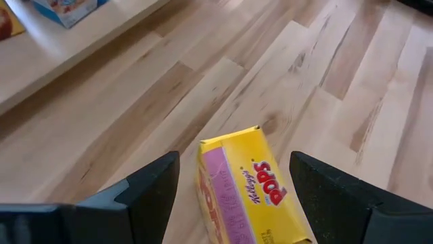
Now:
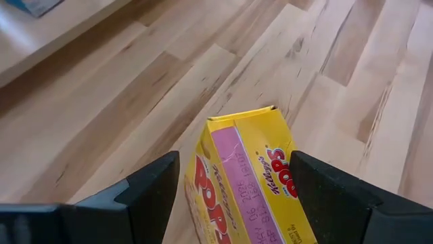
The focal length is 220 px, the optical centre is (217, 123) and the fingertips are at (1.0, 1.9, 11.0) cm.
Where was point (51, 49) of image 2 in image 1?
[77, 59]
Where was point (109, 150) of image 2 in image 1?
[129, 151]
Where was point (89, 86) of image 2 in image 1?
[110, 91]
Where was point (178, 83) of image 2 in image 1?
[191, 92]
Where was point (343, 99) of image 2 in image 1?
[339, 112]
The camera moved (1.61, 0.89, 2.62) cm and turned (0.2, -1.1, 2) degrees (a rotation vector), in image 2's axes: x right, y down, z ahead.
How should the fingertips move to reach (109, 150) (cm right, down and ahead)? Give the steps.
Same point in image 1: (129, 151)
Lens distortion: small
Without the rotation = (129, 151) rotated by (-0.2, 1.1, -2) degrees = (135, 155)
Disparity in x = 135 - 109 = 26 px
Pixels from centre = 135 - 217 = -82 px
Depth = (focal length * move right - pixels from centre * move ahead) / disparity = (220 * 1.61 - (-82) * 2.62) / 26 = (354.2 - (-214.84)) / 26 = 569.04 / 26 = 21.9 cm
Right of the camera = (x - centre x) * depth / focal length = (109 - 217) * 21.9 / 220 = -10.8 cm
Down from the camera = (y - centre y) * depth / focal length = (150 - 123) * 21.9 / 220 = 2.7 cm
From the fingertips = (right, down, depth) - fingertips = (-10.8, 2.7, 21.9) - (1.0, 1.9, 11.0) = (-11.8, 0.8, 10.9) cm
Is that point where the fingertips would close? no
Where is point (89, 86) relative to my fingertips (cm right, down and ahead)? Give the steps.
Same point in image 1: (110, 91)
Lens distortion: small
Without the rotation = (110, 91) rotated by (-0.2, 1.1, -2) degrees = (114, 96)
Disparity in x = 114 - 89 = 25 px
Pixels from centre = 114 - 217 = -103 px
Depth = (focal length * move right - pixels from centre * move ahead) / disparity = (220 * 1.61 - (-103) * 2.62) / 25 = (354.2 - (-269.86)) / 25 = 624.06 / 25 = 25.0 cm
Right of the camera ~ -14.7 cm
Down from the camera ~ -4.3 cm
From the fingertips = (right, down, depth) - fingertips = (-14.7, -4.3, 25.0) - (1.0, 1.9, 11.0) = (-15.7, -6.2, 14.0) cm
Is that point where the fingertips would close? no
